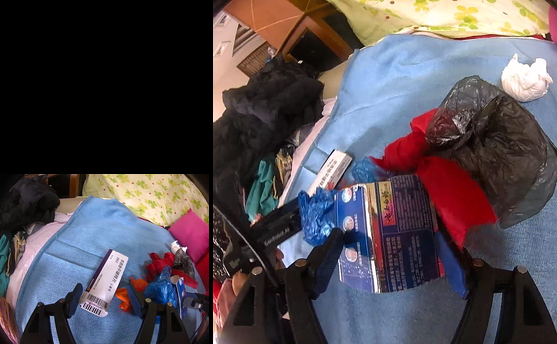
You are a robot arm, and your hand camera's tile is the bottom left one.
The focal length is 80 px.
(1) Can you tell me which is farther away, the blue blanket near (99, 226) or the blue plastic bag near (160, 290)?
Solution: The blue blanket.
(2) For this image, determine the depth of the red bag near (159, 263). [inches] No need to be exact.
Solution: Roughly 6 inches.
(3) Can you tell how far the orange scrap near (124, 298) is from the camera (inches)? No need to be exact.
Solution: Roughly 5 inches.
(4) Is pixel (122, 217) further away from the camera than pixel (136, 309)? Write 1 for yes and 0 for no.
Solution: 1
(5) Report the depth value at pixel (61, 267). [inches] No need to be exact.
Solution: Roughly 6 inches.
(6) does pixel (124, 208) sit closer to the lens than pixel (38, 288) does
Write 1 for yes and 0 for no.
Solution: 0
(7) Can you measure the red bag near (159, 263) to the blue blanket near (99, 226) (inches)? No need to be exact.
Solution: Roughly 9 inches.
